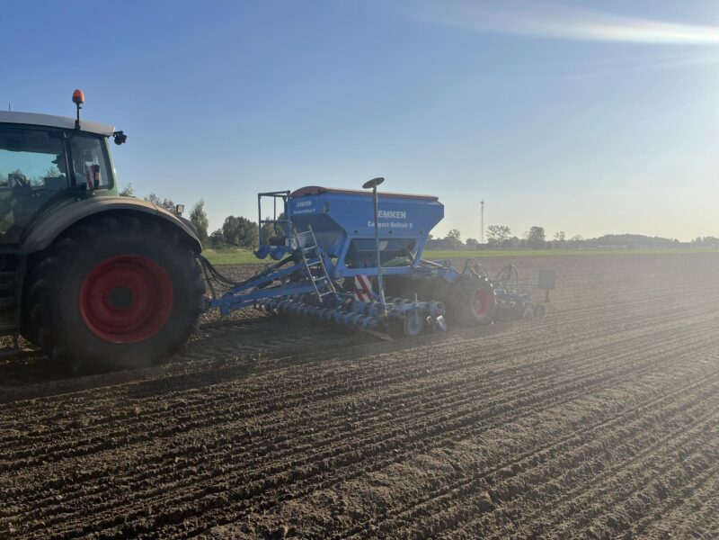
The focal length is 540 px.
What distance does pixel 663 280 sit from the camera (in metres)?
19.3

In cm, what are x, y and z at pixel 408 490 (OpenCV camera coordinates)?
(27, 121, 299)

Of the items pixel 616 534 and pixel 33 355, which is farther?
pixel 33 355

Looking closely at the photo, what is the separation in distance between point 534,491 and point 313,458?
1.31 meters

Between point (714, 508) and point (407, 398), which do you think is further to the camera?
point (407, 398)

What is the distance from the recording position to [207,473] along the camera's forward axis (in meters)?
3.11

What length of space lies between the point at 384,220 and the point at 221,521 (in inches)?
240

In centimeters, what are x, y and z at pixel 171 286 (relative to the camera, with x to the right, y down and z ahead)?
(-174, 15, 502)

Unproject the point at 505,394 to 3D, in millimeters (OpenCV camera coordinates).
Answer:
(1272, 1084, 4730)

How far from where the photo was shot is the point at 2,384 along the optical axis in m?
4.57

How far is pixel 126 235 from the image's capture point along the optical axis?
15.7ft

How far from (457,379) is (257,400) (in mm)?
1921

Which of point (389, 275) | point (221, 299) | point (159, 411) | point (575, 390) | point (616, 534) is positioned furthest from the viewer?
point (389, 275)

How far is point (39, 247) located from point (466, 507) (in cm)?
375

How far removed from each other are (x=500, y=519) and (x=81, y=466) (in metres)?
2.36

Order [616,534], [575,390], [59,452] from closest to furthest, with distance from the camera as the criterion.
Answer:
1. [616,534]
2. [59,452]
3. [575,390]

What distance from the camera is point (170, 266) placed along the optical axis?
16.4 feet

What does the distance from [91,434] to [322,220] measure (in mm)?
4952

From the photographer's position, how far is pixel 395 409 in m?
4.27

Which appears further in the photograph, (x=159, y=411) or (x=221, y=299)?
(x=221, y=299)

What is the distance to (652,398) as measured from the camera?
472 cm

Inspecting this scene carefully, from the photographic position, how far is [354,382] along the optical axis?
5016mm

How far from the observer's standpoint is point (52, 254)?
14.6 feet
